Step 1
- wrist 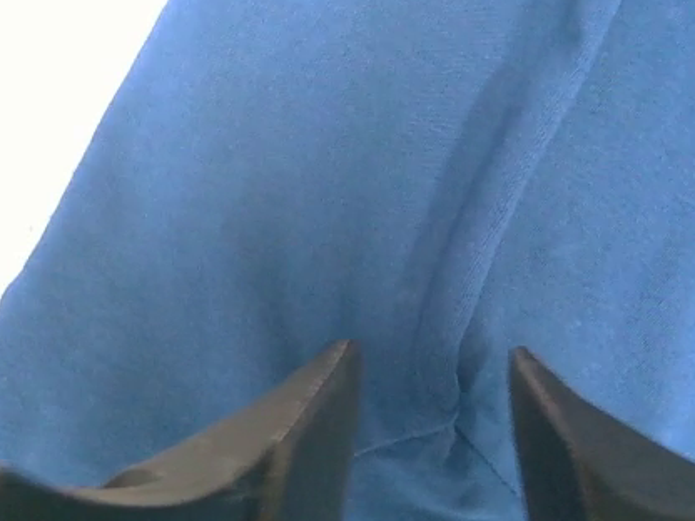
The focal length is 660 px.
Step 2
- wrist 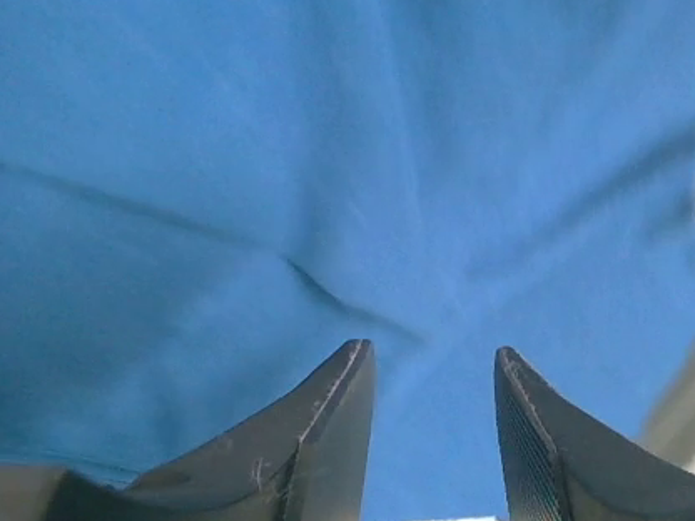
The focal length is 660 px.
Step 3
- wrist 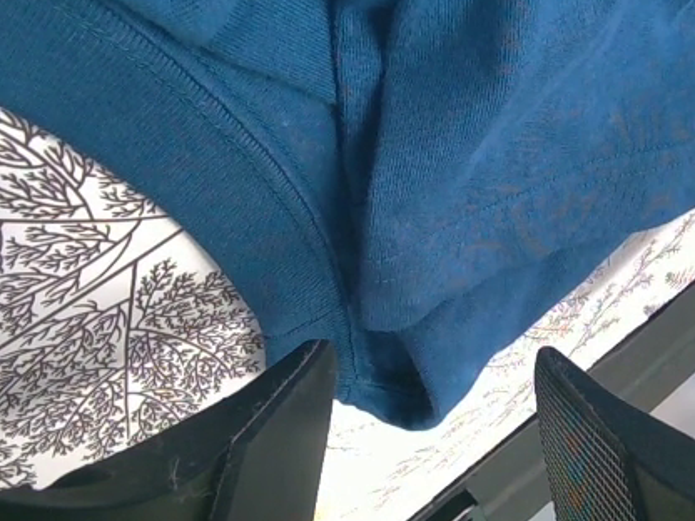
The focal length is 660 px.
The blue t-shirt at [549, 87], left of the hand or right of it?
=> right
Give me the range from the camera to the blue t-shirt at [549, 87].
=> 148 mm
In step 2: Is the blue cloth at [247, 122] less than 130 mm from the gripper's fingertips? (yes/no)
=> yes
